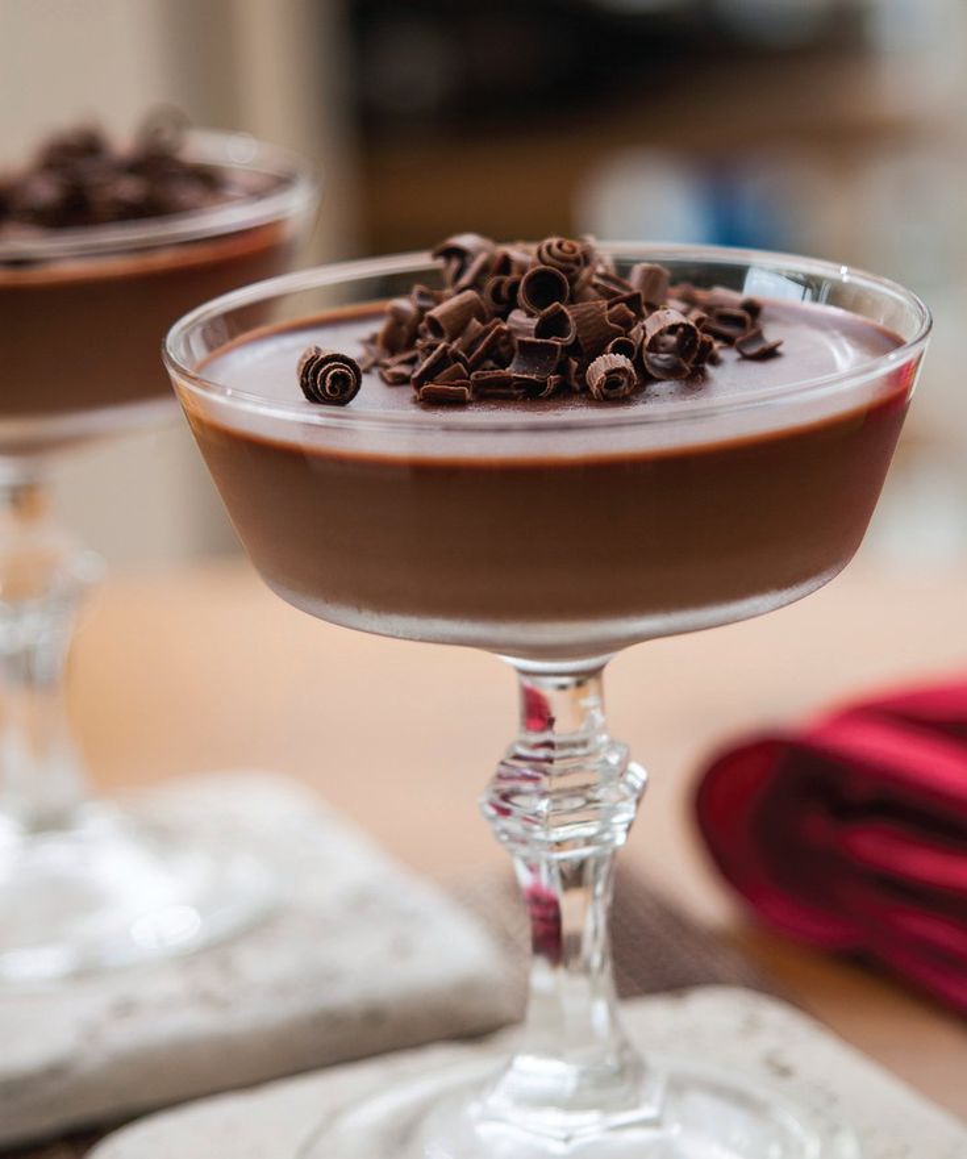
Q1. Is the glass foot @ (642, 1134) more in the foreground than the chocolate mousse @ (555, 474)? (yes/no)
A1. No.

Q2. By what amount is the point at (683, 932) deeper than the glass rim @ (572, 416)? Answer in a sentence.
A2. Along the optical axis, the point at (683, 932) is offset behind the glass rim @ (572, 416) by 5.4 in.

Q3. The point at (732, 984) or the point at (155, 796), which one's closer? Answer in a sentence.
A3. The nearer to the camera, of the point at (155, 796) and the point at (732, 984), is the point at (732, 984).

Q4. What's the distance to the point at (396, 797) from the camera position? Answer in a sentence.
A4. In this image, the depth of the point at (396, 797) is roughly 21.7 in.

